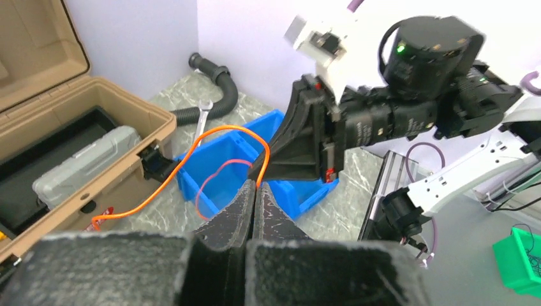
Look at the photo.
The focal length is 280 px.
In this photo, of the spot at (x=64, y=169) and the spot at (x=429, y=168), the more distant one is the spot at (x=429, y=168).
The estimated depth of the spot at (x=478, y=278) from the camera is 61.5 cm.
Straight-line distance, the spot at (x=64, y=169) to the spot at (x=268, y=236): 52.4 cm.
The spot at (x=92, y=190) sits 42.6 cm from the camera.
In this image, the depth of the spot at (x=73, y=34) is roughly 53.3 cm.
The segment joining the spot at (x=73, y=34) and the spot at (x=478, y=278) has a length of 100.3 cm.
